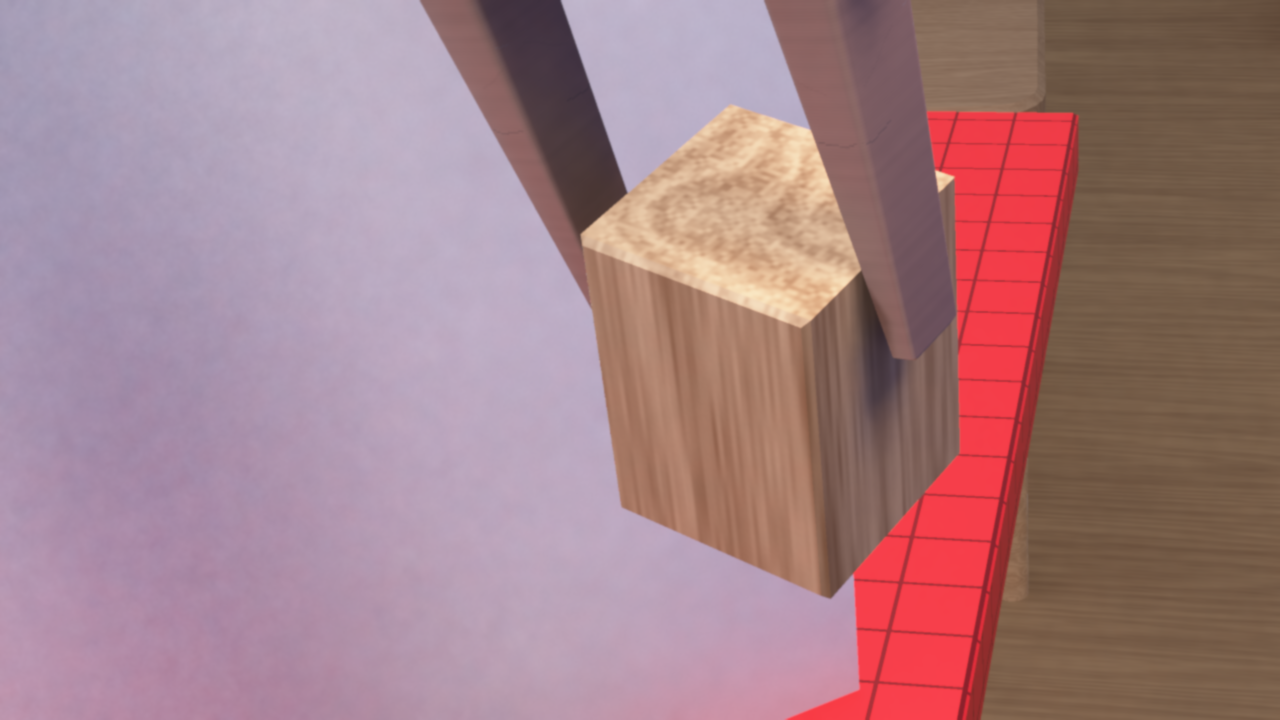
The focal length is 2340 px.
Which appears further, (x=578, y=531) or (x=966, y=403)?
(x=966, y=403)

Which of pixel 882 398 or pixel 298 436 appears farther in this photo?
pixel 298 436

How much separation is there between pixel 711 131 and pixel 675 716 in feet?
0.884

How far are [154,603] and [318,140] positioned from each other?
115mm

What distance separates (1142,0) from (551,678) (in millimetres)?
2780

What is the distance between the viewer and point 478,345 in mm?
550

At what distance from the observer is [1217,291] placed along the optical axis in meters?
2.465

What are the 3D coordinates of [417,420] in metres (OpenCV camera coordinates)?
(-0.052, 0.014, 0.550)

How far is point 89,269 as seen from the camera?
49.7 cm

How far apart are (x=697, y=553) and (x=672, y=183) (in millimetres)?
239

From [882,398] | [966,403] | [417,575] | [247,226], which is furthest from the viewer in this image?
[966,403]

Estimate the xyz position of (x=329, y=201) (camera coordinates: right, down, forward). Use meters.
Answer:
(-0.069, -0.035, 0.517)

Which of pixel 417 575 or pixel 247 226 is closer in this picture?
pixel 247 226

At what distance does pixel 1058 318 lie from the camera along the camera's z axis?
8.016 ft

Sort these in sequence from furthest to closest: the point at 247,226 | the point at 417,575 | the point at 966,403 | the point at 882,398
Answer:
the point at 966,403 → the point at 417,575 → the point at 247,226 → the point at 882,398

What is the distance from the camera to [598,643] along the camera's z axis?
1.980 feet

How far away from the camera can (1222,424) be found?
223.0cm

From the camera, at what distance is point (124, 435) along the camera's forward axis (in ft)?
1.694

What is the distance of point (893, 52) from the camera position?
34.1cm

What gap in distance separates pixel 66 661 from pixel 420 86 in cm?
15.4

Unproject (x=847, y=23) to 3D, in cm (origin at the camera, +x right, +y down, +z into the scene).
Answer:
(2.9, -4.8, 33.0)

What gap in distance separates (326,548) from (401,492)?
0.022 metres

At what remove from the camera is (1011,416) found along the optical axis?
0.777m
